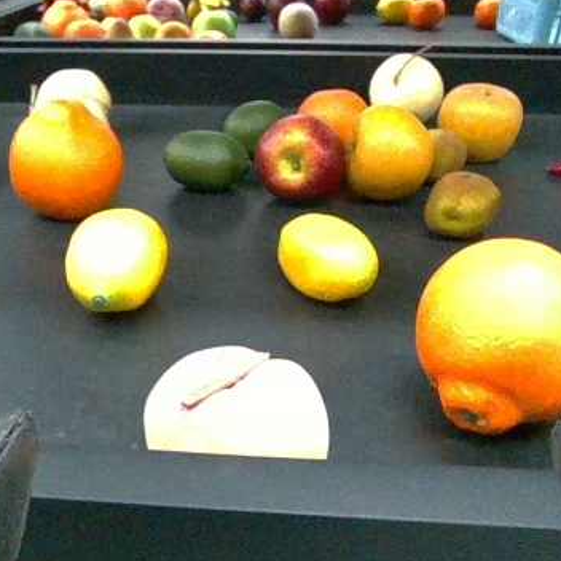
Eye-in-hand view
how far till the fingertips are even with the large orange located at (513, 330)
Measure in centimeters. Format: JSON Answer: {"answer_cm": 16.2}
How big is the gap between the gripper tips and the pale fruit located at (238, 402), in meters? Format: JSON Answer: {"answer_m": 0.197}
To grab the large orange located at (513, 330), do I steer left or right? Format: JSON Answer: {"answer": "right"}
